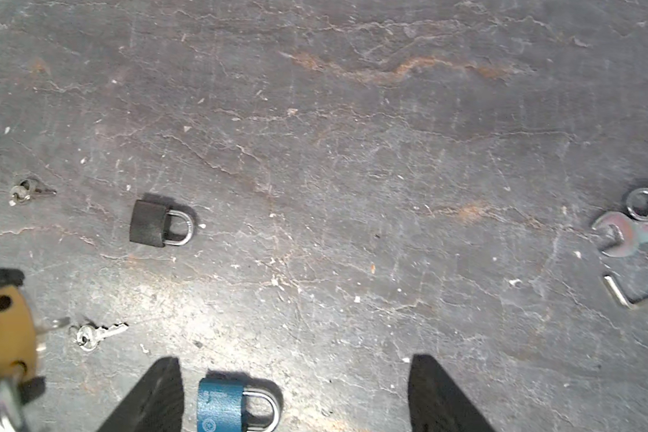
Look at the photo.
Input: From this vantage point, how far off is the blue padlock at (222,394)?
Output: around 29.0 cm
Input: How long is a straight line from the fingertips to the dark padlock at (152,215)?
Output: around 24.3 cm
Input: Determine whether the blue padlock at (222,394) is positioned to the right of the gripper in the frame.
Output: no
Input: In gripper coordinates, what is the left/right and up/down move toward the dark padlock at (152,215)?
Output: 11.1 cm left / 8.6 cm down
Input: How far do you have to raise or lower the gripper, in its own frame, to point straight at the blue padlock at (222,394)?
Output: 18.7 cm down
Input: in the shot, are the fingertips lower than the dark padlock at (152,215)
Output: yes
